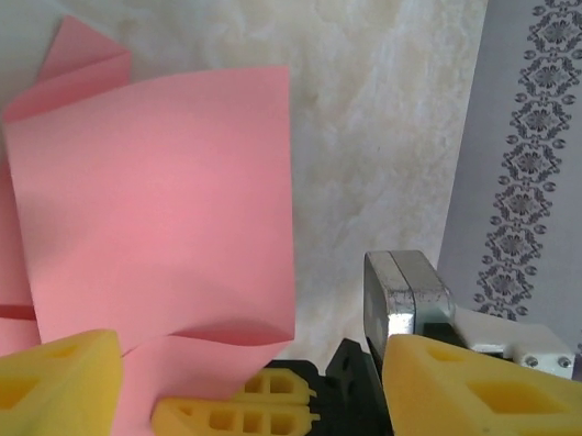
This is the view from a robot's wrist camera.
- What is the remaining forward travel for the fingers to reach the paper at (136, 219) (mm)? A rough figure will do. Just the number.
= 42
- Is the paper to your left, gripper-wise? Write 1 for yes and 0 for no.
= 1
